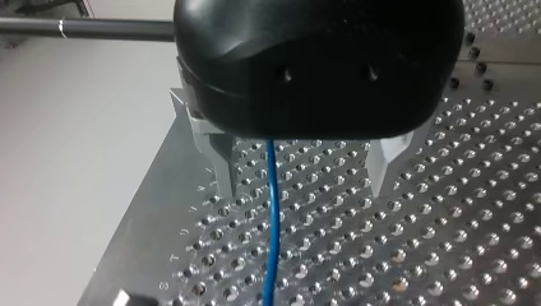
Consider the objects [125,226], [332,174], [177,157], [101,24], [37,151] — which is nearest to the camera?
[125,226]

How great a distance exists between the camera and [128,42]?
1.851m

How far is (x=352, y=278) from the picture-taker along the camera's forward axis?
23.8cm

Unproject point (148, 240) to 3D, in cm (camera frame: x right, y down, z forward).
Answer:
(-8.6, 5.4, 26.7)

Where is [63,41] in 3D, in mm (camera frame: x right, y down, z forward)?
(-1026, -586, 1897)

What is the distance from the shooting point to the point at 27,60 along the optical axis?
179.8 cm

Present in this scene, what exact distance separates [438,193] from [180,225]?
7.33 inches

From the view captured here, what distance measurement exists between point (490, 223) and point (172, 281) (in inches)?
8.34

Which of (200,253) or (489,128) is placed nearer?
(200,253)

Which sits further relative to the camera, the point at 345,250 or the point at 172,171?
the point at 172,171

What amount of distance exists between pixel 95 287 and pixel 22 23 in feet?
1.667

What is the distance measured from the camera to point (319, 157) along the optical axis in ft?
1.031

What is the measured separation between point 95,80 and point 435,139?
1.626 m

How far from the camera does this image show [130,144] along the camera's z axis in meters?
1.378

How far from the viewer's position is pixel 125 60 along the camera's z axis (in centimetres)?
174.3

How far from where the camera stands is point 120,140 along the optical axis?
1.393 metres

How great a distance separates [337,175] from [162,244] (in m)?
0.137

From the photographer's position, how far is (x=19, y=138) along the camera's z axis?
4.681 ft

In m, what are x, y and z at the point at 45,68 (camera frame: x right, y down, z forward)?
(-1.021, -0.418, 1.740)

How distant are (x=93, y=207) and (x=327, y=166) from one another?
1.099 metres

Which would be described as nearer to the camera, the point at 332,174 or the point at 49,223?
the point at 332,174

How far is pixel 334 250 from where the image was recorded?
256mm

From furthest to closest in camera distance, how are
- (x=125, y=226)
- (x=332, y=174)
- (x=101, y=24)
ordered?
(x=101, y=24) → (x=332, y=174) → (x=125, y=226)
